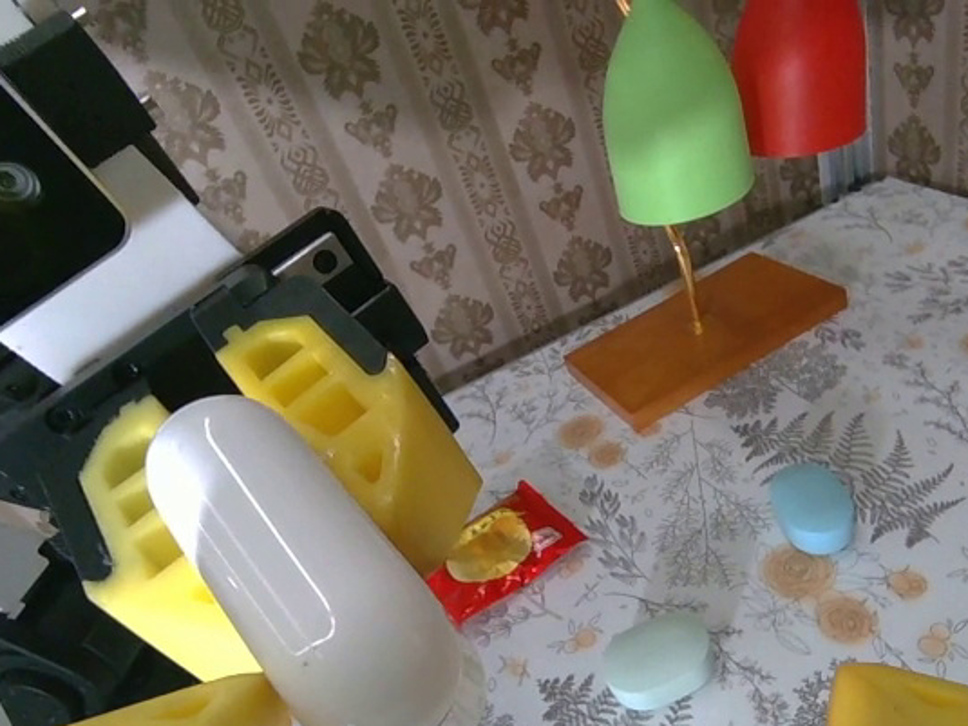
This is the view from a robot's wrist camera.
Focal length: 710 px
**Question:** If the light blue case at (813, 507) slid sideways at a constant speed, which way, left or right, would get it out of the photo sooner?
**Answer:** right

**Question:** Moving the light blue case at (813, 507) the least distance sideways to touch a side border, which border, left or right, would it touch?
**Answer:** right

